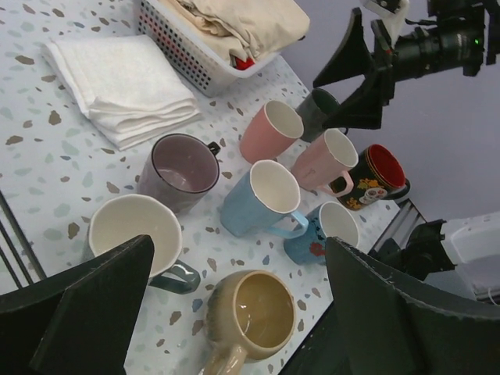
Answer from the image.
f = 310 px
If the light blue cup at x=330, y=220 is going to bump into the tan mug at x=251, y=312 by moving sideways, it has to move which way in the picture, left or right?
Left
From the middle of the image, which direction, left or right, should a sideways sweep go so that it reaches the border having never met the light blue cup at x=330, y=220?
Left
If a horizontal line sweeps down the photo from its top edge, which would it touch first, the light blue cup at x=330, y=220 or the tan mug at x=251, y=312?
The light blue cup
